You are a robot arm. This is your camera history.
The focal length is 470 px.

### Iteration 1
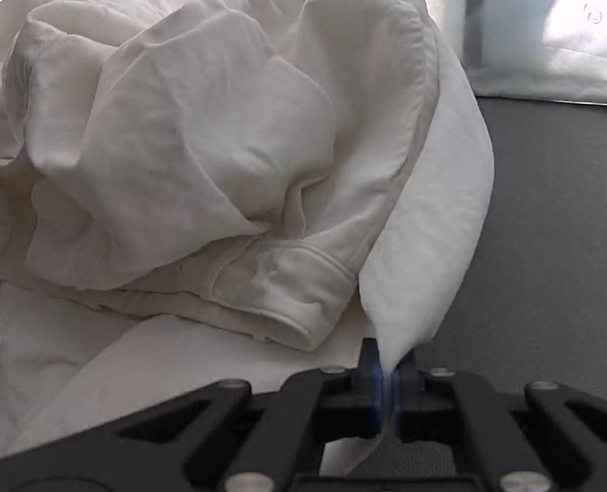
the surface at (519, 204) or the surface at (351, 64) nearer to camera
the surface at (351, 64)
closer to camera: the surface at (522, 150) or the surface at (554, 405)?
the surface at (554, 405)
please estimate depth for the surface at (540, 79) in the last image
around 329mm

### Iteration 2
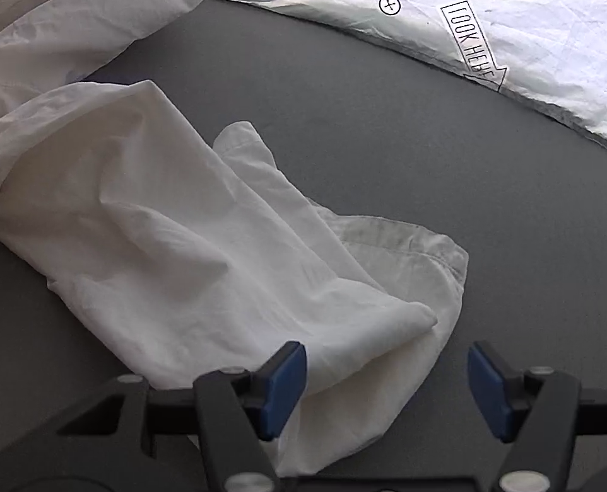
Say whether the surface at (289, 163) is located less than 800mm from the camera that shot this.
yes
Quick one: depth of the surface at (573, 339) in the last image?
around 374mm
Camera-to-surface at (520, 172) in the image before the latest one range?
around 279mm
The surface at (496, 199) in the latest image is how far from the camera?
around 458mm
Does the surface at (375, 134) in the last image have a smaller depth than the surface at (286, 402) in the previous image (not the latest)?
no
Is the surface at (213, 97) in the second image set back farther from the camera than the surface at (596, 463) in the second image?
yes
